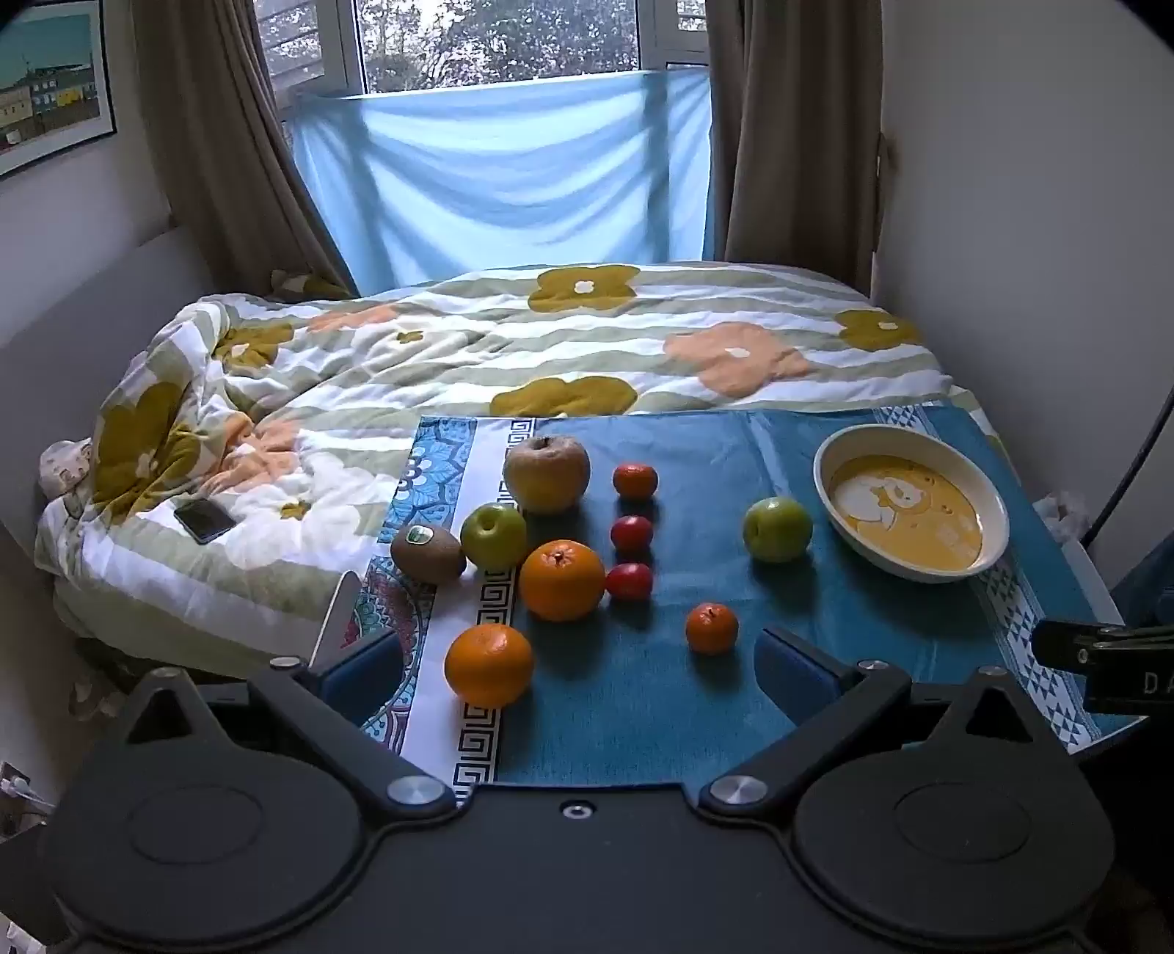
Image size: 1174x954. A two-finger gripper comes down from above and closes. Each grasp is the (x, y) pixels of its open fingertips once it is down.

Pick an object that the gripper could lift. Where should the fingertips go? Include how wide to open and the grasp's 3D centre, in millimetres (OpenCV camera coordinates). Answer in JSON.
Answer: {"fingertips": [[952, 534], [1005, 563]], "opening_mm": 61, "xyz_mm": [361, 36, 394]}

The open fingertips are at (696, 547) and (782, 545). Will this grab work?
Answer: No

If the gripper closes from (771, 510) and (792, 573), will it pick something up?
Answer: Yes

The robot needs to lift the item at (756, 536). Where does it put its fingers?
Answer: [[733, 537], [816, 539]]

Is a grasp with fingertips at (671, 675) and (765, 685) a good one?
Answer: No

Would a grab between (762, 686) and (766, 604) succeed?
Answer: No

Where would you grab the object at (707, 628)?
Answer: [[670, 627], [748, 644]]

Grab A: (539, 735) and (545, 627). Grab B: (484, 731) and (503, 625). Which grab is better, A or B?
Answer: B

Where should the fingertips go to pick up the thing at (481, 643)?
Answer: [[438, 695], [548, 655]]

